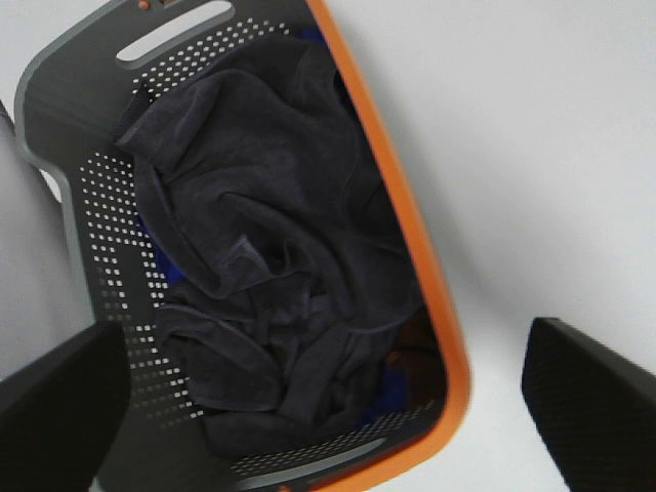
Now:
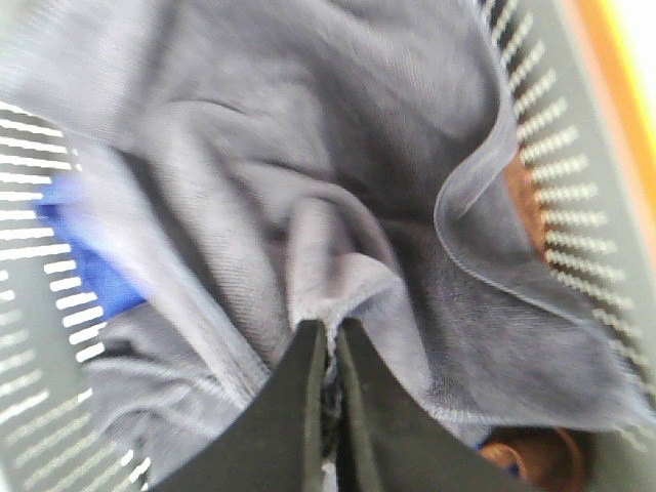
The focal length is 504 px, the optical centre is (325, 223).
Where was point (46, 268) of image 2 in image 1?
[142, 253]
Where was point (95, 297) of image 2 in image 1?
[166, 275]
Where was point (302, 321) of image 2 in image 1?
moved
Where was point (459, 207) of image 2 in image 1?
[355, 202]
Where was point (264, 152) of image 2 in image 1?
[261, 183]
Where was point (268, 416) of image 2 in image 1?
on the gripper
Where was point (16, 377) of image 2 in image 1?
[119, 302]
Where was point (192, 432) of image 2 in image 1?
[215, 353]
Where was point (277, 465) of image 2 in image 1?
on the gripper
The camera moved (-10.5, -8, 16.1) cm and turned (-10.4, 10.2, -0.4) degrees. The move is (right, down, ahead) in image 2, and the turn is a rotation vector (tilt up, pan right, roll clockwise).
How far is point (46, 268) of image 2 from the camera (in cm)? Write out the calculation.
Match in image 1: (142, 253)
Lens distortion: small
With the camera's turn undone = (142, 253) rotated by (10.4, -10.2, 0.4) degrees = (31, 158)
Disparity in y = 158 - 268 = -110 px
Pixels from centre = 158 - 223 = -65 px
Depth = (focal length * move down - pixels from centre * move ahead) / disparity = (504 * (-8) - (-65) * 16.1) / (-110) = (-4032 - (-1046.5)) / (-110) = -2985.5 / (-110) = 27.1 cm
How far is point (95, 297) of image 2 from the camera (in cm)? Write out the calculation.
Match in image 1: (166, 275)
Lens distortion: small
With the camera's turn undone = (166, 275) rotated by (10.4, -10.2, 0.4) degrees = (61, 182)
Disparity in y = 182 - 297 = -115 px
Pixels from centre = 182 - 223 = -41 px
Depth = (focal length * move down - pixels from centre * move ahead) / disparity = (504 * (-8) - (-41) * 16.1) / (-115) = (-4032 - (-660.1)) / (-115) = -3371.9 / (-115) = 29.3 cm
